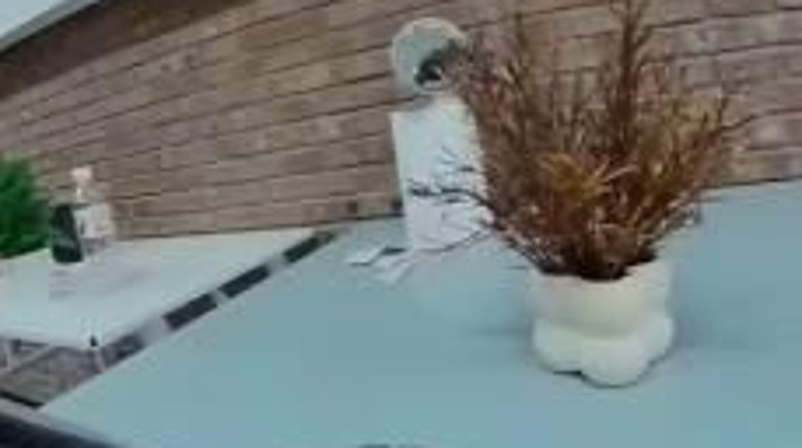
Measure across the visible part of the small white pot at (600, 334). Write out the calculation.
Real span ≈ 9.6 cm
Edges: (533, 332), (669, 321)
Span in pixels = √((669 - 533)² + (332 - 321)²) = 136 px
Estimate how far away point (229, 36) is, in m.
1.14
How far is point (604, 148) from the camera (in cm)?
30.3
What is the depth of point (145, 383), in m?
0.47
